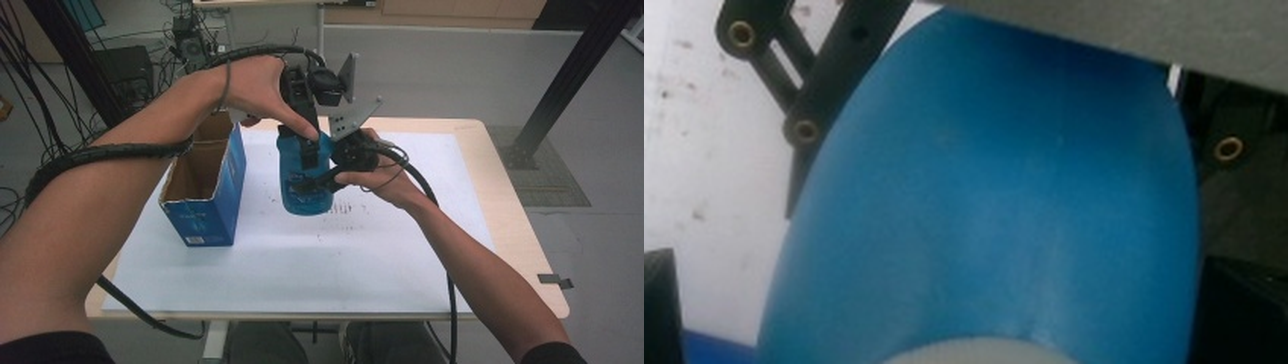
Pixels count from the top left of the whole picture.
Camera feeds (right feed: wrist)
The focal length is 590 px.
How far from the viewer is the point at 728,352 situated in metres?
0.349

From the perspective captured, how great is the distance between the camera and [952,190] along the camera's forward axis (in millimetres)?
72

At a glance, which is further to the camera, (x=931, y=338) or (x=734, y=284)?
(x=734, y=284)

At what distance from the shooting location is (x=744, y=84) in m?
0.340

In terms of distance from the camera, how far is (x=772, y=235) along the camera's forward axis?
358 mm

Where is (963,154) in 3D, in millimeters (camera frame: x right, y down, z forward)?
(-1, -3, 73)

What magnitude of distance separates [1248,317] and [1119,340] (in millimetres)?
28

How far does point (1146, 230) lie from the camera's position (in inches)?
3.06

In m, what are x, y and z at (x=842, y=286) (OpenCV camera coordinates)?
(-0.016, 0.013, 0.071)

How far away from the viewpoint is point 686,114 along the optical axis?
33.8cm

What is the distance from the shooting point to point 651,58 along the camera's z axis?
32.9 cm

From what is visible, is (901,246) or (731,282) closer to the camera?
(901,246)

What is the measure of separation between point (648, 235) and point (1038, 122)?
1.132ft

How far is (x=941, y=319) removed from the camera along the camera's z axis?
0.219ft

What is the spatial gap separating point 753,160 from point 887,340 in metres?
0.308

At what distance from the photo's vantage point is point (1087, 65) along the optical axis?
0.082 m

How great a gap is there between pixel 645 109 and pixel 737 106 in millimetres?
56

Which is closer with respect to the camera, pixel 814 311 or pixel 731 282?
pixel 814 311

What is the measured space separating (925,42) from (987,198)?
0.026 metres

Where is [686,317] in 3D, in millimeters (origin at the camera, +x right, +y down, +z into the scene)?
(-186, 89, 359)
